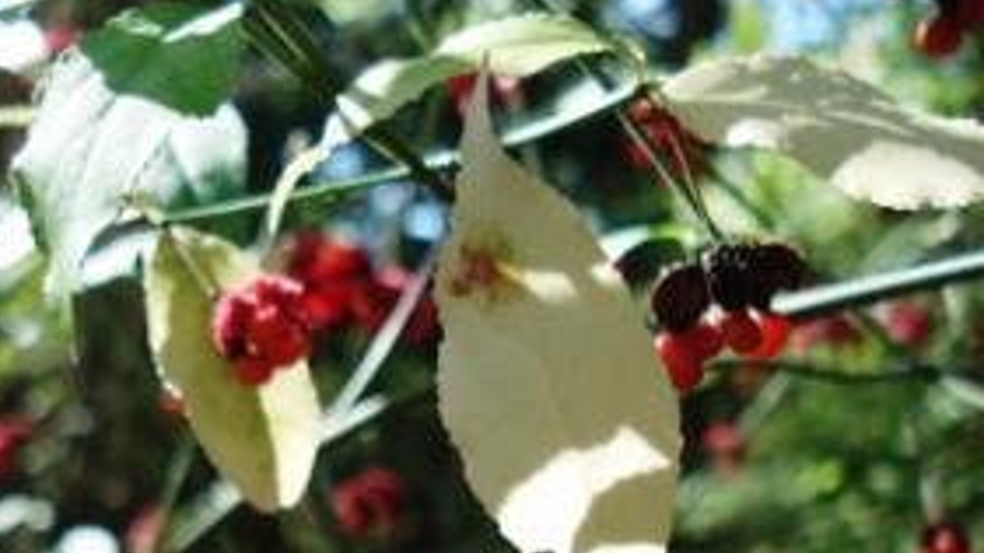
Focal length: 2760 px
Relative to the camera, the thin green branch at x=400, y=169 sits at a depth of 11.6 inches.
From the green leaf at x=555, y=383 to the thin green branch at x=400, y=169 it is 2.4 inches.
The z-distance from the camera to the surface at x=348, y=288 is 16.5 inches.
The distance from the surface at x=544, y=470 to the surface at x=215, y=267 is 3.3 inches.
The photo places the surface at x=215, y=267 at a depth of 12.4 inches.
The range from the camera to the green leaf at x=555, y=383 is 9.5 inches.
